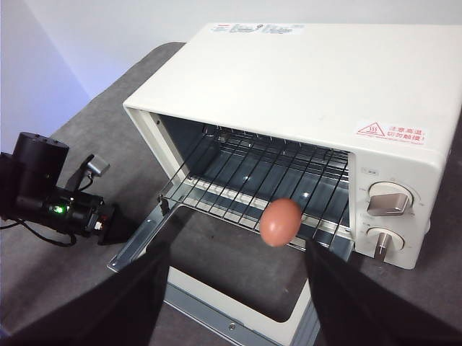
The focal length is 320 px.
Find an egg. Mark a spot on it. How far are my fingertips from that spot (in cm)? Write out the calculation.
Where the fingertips would meet: pixel (239, 250), depth ≈ 12.3 cm
Egg: pixel (279, 223), depth ≈ 36.4 cm
Forward = object depth - fingertip depth = 36.4 - 12.3 = 24.1 cm
Right of the fingertips ≈ 4.7 cm
Down from the fingertips ≈ 2.8 cm
Total distance = √(forward² + right² + down²) = √(24.1² + 4.7² + 2.8²) = 24.7 cm
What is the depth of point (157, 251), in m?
0.109
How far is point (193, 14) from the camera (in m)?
0.830
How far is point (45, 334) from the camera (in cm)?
6.7
